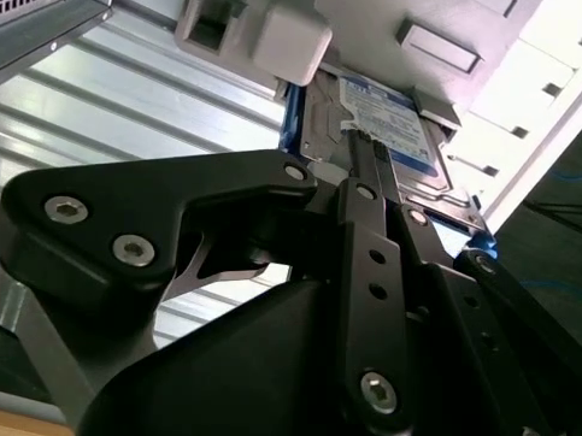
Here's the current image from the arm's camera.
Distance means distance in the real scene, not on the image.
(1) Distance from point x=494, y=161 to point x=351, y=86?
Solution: Roughly 6.1 inches.
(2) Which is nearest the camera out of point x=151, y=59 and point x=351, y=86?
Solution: Point x=351, y=86.
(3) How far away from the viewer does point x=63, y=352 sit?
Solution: Roughly 2.9 inches.
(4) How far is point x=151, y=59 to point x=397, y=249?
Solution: Roughly 11.9 inches.
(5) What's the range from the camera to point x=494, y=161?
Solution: Roughly 14.9 inches.
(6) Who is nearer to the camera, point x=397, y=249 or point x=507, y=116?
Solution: Point x=397, y=249.
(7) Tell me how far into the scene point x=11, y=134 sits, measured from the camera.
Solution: Roughly 15.5 inches.
